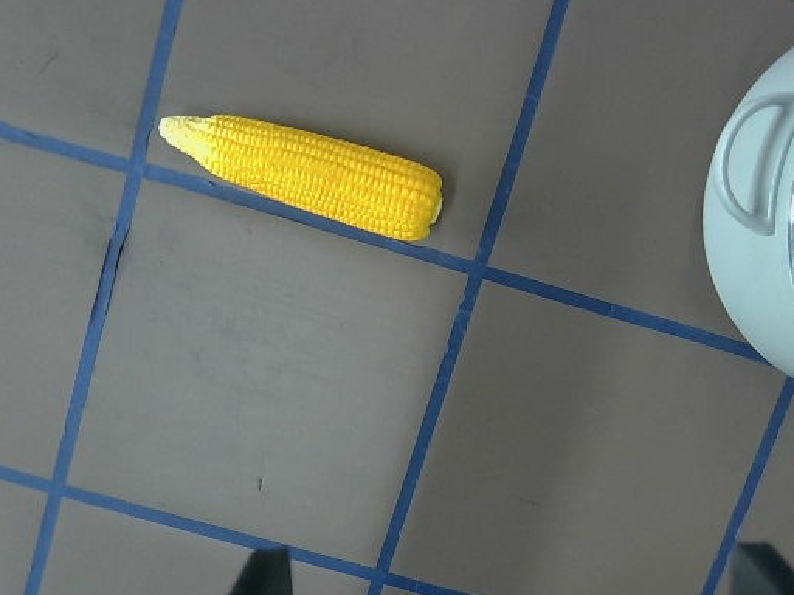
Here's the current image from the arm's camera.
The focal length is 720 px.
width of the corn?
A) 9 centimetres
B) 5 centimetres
B) 5 centimetres
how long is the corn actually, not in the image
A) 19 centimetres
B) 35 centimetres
A) 19 centimetres
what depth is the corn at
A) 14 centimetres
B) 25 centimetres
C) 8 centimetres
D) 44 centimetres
D) 44 centimetres
